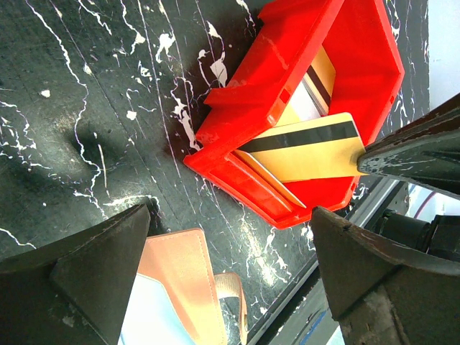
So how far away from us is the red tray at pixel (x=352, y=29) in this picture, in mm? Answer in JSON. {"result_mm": 233}
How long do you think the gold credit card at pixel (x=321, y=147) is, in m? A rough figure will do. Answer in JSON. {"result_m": 0.07}
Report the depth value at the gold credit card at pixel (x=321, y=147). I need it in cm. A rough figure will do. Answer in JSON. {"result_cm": 18}
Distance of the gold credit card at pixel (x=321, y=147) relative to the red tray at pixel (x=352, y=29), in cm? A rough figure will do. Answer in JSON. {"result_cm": 13}
